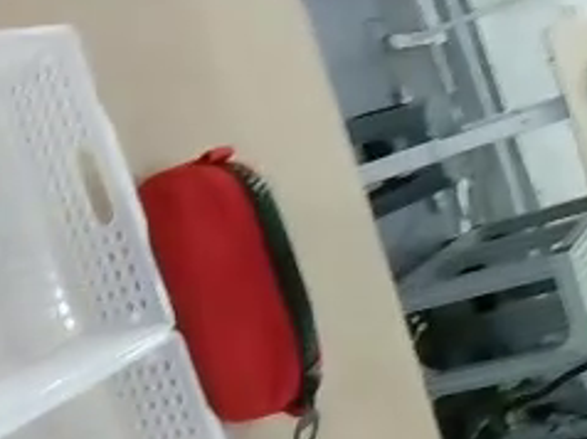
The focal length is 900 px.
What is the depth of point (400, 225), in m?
3.158
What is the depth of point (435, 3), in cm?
395.5
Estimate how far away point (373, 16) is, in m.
3.440
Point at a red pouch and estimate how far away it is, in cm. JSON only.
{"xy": [220, 237], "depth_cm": 66.5}
